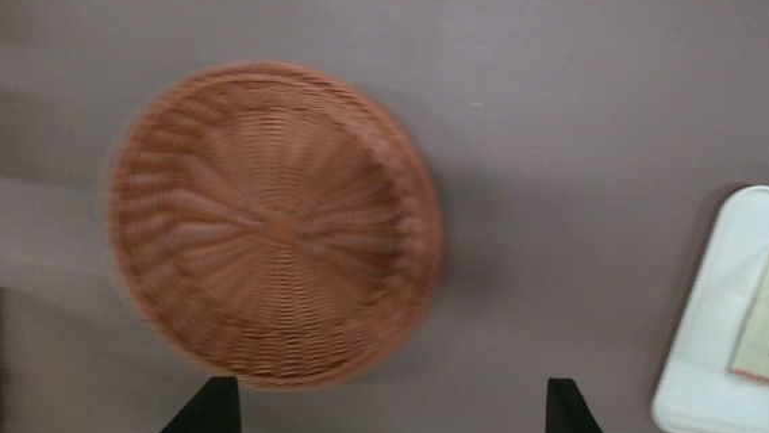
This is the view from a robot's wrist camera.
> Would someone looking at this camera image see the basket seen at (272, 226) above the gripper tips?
Yes
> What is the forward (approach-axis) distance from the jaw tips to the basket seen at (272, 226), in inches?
Approx. 12.9 in
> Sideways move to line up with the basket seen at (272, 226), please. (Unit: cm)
Left 13.8 cm
